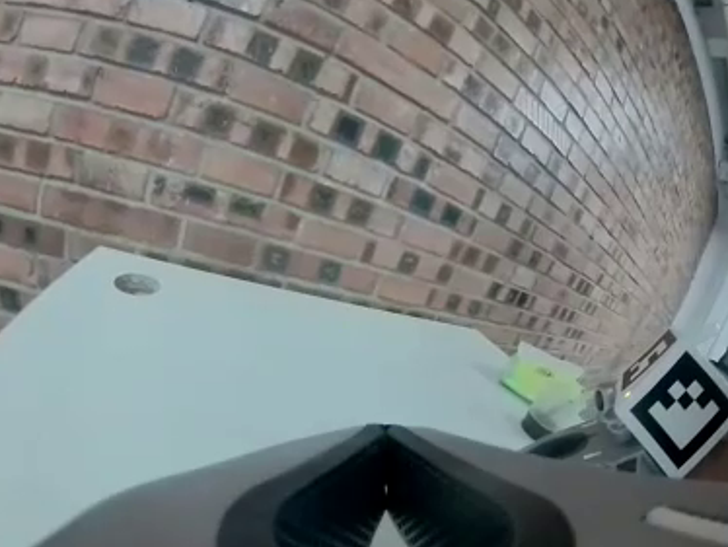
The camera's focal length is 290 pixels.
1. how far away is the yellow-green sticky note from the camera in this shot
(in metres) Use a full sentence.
The distance between the camera and the yellow-green sticky note comes out to 0.467 m.
